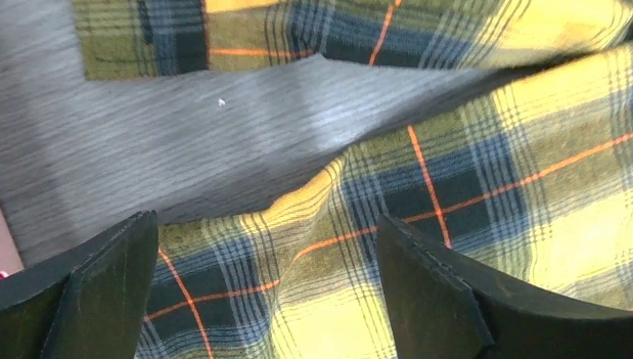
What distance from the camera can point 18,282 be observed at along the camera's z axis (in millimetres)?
80

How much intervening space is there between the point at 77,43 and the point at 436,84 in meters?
0.163

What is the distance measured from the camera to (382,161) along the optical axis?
0.659 feet

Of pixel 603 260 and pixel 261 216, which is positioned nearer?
pixel 261 216

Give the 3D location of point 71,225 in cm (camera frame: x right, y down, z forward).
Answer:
(-11.8, 2.2, 20.1)

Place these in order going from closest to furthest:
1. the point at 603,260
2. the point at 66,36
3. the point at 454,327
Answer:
1. the point at 454,327
2. the point at 66,36
3. the point at 603,260

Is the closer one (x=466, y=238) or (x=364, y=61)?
(x=364, y=61)

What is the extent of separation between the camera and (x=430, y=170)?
0.654 feet

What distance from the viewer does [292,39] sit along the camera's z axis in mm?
179

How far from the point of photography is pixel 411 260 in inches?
4.43

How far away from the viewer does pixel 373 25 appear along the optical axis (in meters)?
0.177

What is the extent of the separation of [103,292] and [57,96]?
12.7 centimetres

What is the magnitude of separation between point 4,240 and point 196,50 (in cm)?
12.3

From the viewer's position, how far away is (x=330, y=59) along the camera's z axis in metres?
0.182

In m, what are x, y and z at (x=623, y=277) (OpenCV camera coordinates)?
(0.162, 0.052, 0.251)

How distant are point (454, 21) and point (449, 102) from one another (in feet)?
0.144

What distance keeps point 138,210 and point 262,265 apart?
6.5 cm

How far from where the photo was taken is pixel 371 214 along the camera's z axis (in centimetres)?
20.8

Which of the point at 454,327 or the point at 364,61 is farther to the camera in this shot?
the point at 364,61

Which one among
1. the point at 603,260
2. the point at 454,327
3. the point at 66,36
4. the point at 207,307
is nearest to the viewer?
the point at 454,327

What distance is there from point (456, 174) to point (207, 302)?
128 mm

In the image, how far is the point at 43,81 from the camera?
0.599 feet

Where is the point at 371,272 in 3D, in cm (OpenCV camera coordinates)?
(2.6, 4.5, 21.9)
